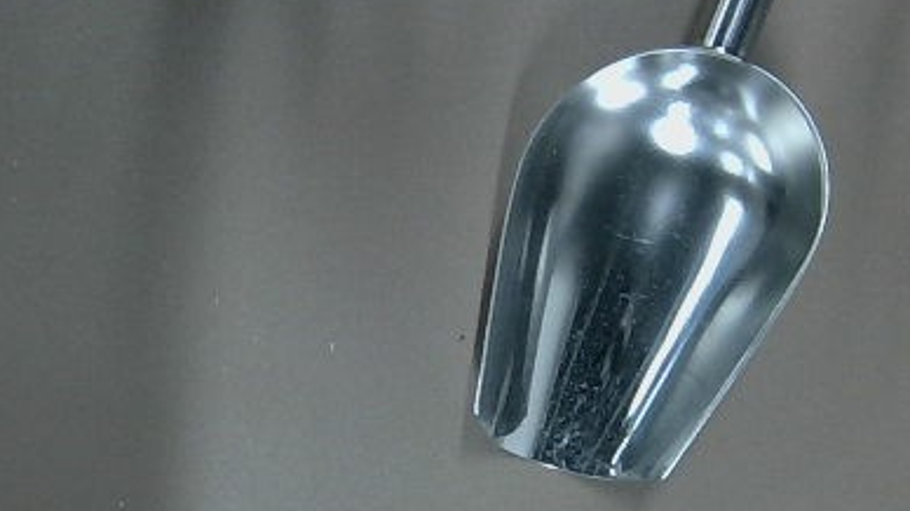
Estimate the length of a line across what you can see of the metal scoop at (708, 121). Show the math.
True span ≈ 7.7 cm
Edges: (614, 64), (826, 194)
Apparent span = √((826 - 614)² + (194 - 64)²) = 249 px
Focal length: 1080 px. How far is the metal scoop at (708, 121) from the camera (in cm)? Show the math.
Distance from the camera = focal length × true span / apparent span = 1080 × 7.7 / 249 = 33.4 cm
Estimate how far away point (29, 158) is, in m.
0.373
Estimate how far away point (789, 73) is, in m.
0.379
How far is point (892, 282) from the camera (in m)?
0.383
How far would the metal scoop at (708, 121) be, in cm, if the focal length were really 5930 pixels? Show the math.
Distance from the camera = focal length × true span / apparent span = 5930 × 7.7 / 249 = 183.4 cm
